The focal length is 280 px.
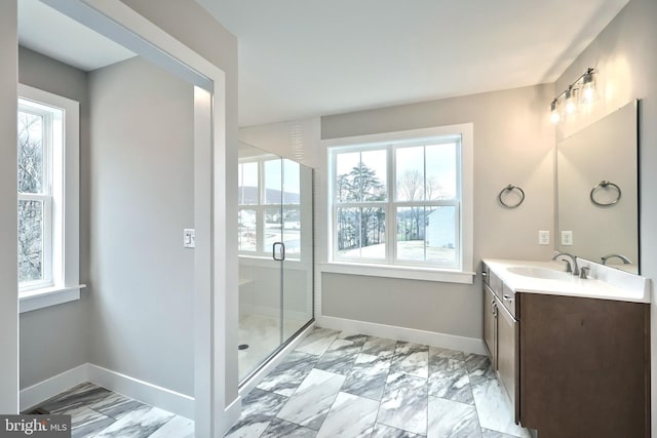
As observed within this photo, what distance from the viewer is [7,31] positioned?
2.67ft

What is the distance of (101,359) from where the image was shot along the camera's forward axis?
2.10 meters

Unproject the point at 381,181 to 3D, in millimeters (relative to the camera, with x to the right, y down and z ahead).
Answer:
(583, -419, 3090)

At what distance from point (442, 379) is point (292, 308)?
5.02ft

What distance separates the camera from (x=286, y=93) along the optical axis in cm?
263

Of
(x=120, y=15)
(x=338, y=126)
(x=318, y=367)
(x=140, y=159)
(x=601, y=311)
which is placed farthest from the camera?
(x=338, y=126)

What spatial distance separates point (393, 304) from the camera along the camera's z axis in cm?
293

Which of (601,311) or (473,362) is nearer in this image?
(601,311)

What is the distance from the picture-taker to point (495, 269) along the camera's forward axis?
2.17 meters

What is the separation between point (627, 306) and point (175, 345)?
2.61 meters

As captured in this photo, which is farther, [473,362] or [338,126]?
[338,126]

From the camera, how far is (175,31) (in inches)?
53.0

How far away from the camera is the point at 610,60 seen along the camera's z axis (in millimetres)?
1712

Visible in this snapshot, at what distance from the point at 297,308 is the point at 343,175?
1.57m

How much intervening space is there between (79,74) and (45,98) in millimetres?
330

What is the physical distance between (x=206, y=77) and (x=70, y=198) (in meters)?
1.48

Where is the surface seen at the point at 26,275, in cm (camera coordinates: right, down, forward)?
(-212, 40, 197)

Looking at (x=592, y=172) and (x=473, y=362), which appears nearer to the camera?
(x=592, y=172)

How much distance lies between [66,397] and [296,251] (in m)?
2.04

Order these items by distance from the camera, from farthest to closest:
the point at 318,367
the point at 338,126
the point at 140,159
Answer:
the point at 338,126, the point at 318,367, the point at 140,159

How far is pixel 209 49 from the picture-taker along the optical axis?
156 centimetres

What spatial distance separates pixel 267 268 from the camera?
106 inches

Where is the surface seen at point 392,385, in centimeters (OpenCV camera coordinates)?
(49, 127, 214)
